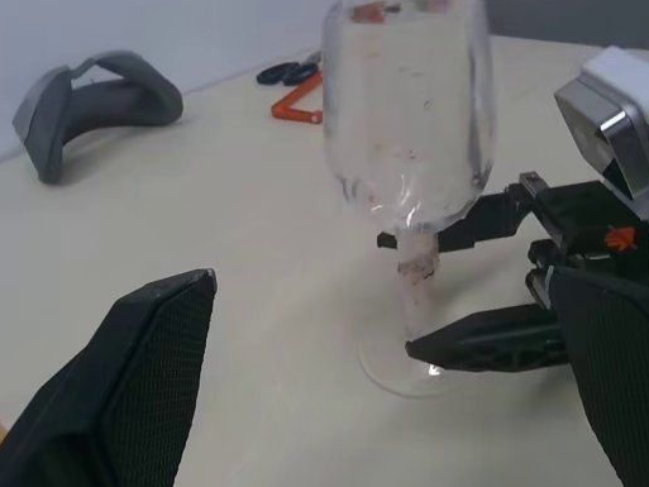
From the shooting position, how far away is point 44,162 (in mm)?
479

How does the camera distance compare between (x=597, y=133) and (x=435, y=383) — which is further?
(x=435, y=383)

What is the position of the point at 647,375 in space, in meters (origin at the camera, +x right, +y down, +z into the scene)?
(0.046, 0.019, 0.070)

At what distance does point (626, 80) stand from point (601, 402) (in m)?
0.124

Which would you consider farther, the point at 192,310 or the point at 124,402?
the point at 192,310

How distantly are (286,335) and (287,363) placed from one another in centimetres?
2.0

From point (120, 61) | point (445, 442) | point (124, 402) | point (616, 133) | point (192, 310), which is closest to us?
point (124, 402)

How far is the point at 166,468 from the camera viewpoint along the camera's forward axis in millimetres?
76

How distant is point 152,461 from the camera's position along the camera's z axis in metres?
0.071

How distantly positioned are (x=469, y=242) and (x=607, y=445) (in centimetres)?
19.5

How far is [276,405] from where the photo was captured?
9.82 inches

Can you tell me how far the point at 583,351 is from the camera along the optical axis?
8.8 cm

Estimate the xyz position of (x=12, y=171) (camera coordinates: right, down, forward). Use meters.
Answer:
(-0.328, -0.076, 0.533)

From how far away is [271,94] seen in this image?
62.8cm

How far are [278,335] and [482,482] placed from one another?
0.132 meters

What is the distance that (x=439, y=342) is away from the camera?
7.92 inches

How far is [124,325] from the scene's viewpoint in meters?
0.073

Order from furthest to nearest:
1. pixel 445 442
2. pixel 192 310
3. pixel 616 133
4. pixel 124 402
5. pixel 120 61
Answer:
pixel 120 61, pixel 445 442, pixel 616 133, pixel 192 310, pixel 124 402

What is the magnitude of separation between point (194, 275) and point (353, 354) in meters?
0.186

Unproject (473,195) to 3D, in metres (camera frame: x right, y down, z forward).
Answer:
(0.056, -0.018, 0.187)

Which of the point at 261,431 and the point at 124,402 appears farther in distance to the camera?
the point at 261,431

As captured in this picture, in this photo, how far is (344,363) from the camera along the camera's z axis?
26.4 cm
